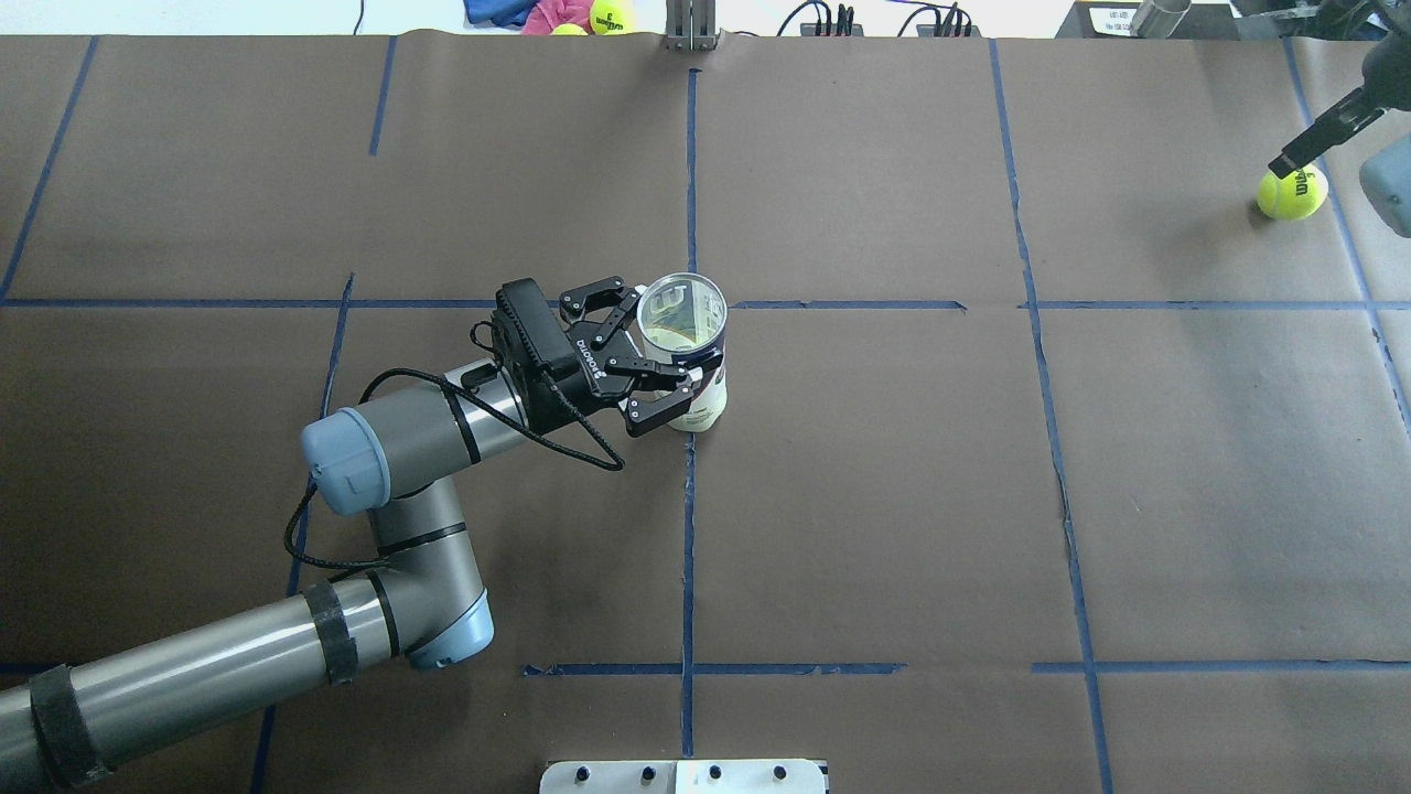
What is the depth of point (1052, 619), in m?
0.776
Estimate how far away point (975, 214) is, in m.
0.942
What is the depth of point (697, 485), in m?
0.822
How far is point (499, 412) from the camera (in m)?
0.585
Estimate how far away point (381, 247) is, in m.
0.926
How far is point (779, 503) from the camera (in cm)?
81.7
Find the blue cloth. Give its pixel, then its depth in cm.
(503, 13), 117.4 cm
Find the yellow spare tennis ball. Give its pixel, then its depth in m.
(606, 17), 1.121 m
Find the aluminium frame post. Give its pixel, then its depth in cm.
(689, 23), 98.8 cm
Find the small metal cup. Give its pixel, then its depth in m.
(1152, 18), 1.069 m
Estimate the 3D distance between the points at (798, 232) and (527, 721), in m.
0.615
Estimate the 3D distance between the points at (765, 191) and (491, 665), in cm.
62.1
